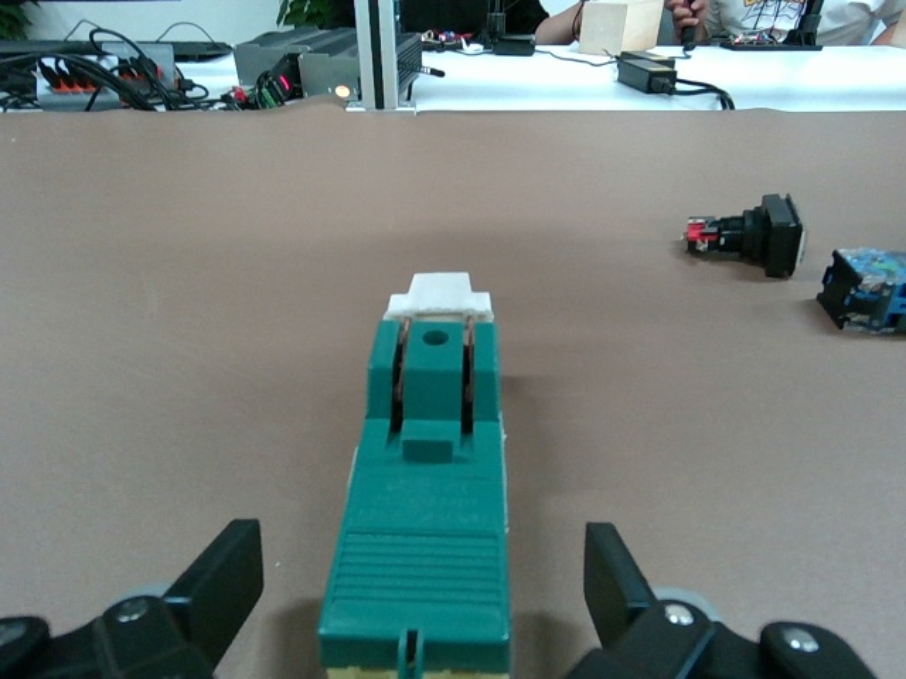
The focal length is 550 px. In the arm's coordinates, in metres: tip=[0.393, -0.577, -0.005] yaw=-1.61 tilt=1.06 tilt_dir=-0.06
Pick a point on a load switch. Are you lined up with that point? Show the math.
Load switch: pixel (426, 480)
Spot straight below the gripper: (423, 552)
Offset right in the image ~ 0.001 m
Offset up in the image ~ 0.006 m
Image right, in the arm's axes = (cos(yaw), sin(yaw)) = (cos(-1.61), sin(-1.61)) = (-0.039, -0.999)
Image up, in the arm's axes = (-sin(yaw), cos(yaw)) = (0.999, -0.039)
Move = offset right * image right + offset up * image up = 0.001 * (-0.039, -0.999) + 0.006 * (0.999, -0.039) = (0.006, -0.001) m
New position = tip + move = (0.393, -0.577) + (0.006, -0.001) = (0.399, -0.578) m
Length of the move = sqrt(0.006**2 + (-0.001)**2) = 0.006 m
Lined up (within 0.02 m)? 0.006 < 0.02, so yes
